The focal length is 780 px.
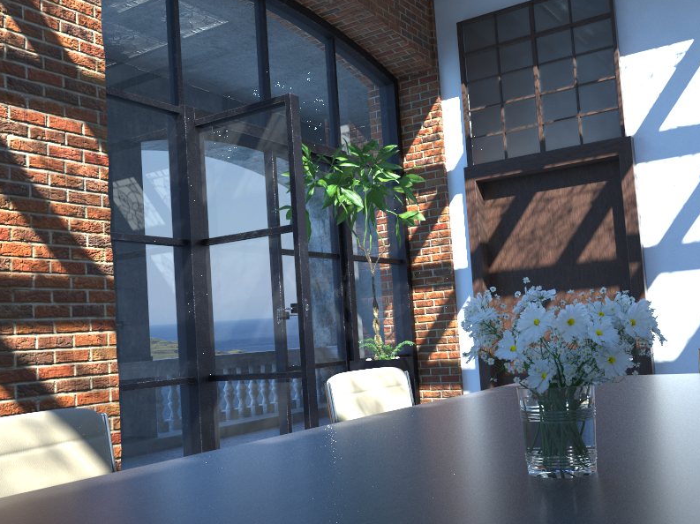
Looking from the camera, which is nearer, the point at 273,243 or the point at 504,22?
the point at 273,243

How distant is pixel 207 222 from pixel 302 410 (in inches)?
52.1

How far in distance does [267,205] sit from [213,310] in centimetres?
74

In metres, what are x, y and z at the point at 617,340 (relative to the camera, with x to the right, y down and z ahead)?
(0.39, 0.12, 1.13)

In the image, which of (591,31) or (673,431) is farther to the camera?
(591,31)

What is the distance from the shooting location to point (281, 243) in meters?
4.52

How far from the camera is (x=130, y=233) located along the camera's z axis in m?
4.47

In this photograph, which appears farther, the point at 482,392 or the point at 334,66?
the point at 334,66

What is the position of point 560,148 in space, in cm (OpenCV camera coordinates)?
(168, -90, 623)

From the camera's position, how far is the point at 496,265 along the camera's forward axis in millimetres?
6626

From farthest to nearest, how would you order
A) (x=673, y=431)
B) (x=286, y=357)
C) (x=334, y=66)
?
1. (x=334, y=66)
2. (x=286, y=357)
3. (x=673, y=431)

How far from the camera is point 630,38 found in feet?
19.8

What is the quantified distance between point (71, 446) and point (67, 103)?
2253 mm

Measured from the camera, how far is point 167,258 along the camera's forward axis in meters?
4.69

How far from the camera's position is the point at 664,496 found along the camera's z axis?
1.02 m

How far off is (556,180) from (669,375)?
3.45 m

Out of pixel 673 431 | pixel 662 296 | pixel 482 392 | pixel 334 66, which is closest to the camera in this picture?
pixel 673 431

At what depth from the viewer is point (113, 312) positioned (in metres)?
3.72

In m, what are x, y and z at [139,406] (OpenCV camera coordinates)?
(-1.18, 0.81, 4.39)

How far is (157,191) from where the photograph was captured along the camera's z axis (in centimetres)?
468

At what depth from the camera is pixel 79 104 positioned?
3.70m

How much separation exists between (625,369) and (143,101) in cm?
399

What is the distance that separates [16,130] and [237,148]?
153 cm
